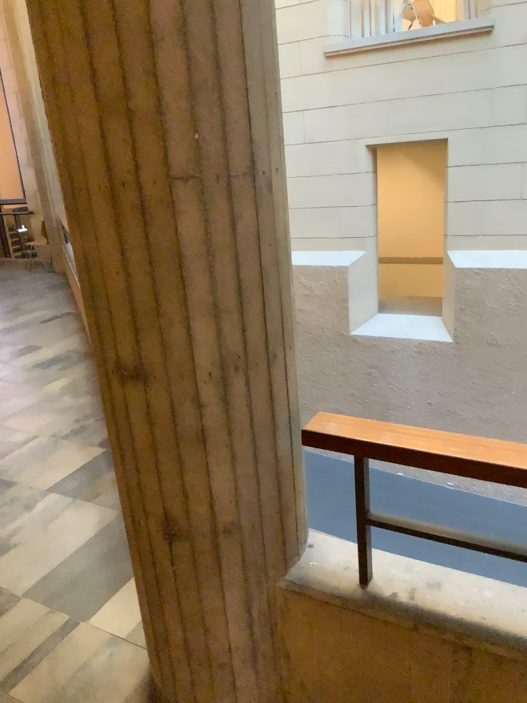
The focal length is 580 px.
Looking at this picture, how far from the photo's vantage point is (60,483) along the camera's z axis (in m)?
3.07

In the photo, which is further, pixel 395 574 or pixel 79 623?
pixel 79 623

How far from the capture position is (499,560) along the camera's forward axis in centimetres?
152

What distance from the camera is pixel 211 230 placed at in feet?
4.10

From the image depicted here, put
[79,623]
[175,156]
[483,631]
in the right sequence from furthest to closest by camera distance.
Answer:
[79,623] → [483,631] → [175,156]

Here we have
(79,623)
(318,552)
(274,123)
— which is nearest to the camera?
(274,123)

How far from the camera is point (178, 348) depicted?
1.31 m

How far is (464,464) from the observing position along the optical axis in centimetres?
128

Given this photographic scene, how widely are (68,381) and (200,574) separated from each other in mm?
3221

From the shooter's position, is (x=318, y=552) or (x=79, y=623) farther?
(x=79, y=623)

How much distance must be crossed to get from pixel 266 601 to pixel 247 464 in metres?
0.43

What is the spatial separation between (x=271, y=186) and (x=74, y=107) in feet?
1.45

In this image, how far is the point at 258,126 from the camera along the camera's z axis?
49.2 inches

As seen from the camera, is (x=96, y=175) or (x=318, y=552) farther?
(x=318, y=552)

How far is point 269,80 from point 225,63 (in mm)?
135

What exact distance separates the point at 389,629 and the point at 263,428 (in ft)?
1.95

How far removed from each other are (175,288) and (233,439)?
394mm

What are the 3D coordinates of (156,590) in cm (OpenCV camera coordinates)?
(-29, 67, 158)

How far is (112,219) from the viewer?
1.25 meters

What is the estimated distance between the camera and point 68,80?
119cm

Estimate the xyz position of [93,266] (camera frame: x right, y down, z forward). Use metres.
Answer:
(-0.39, -0.18, 1.34)

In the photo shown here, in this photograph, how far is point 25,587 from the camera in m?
2.31

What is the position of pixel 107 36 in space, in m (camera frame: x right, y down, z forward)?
(-0.30, -0.59, 1.11)
